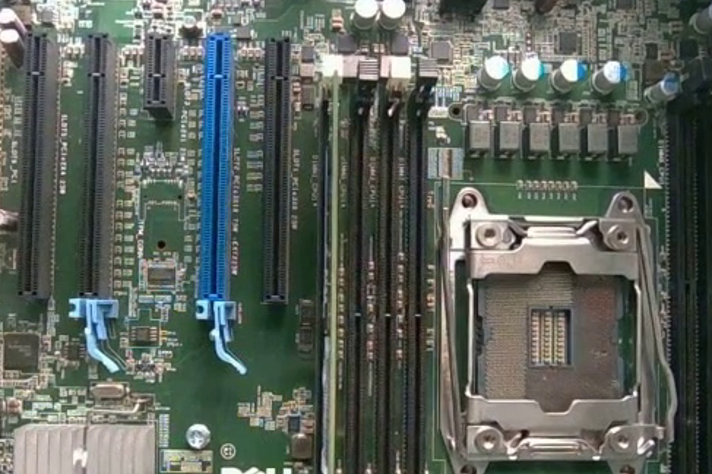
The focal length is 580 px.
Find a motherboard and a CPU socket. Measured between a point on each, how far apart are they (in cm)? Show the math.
Motherboard: at (272, 226), depth ≈ 19.5 cm
CPU socket: at (551, 347), depth ≈ 19.9 cm
Difference in the image plane ≈ 10.5 cm
Depth difference = 19.9 - 19.5 = 0.4 cm
Total distance = √(difference in the image plane² + depth difference²) = √(10.5² + 0.4²) = 10.5 cm
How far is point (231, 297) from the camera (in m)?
0.200
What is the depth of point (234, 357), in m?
0.199
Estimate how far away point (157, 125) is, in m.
0.202
